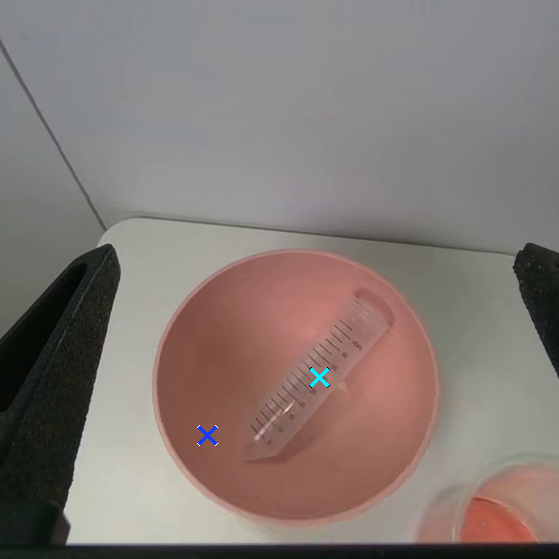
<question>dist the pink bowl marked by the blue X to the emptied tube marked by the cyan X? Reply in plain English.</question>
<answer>Close to 0.073 metres.</answer>
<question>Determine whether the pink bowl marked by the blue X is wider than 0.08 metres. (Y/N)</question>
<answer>Y</answer>
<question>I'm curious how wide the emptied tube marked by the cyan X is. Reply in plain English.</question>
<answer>My estimate is 0.026 metres.</answer>
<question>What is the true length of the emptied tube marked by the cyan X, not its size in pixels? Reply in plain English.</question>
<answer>0.121 metres end to end.</answer>
